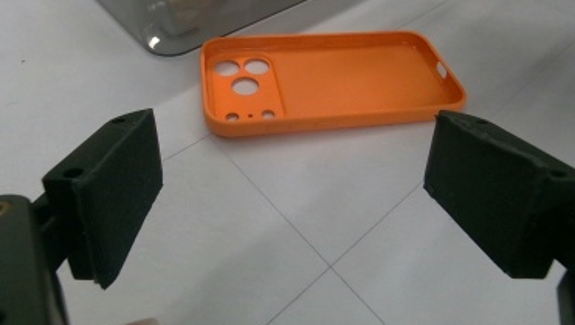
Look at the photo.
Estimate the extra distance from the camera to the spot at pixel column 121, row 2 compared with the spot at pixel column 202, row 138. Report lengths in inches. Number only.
1.5

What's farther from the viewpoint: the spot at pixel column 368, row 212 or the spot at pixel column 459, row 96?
spot at pixel column 459, row 96

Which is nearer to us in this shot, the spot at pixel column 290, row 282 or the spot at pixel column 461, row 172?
spot at pixel column 461, row 172

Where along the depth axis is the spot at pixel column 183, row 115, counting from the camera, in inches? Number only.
7.3

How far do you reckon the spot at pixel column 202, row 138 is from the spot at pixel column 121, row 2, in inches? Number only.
4.8

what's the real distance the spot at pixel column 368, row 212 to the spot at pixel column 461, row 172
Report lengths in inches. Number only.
3.1

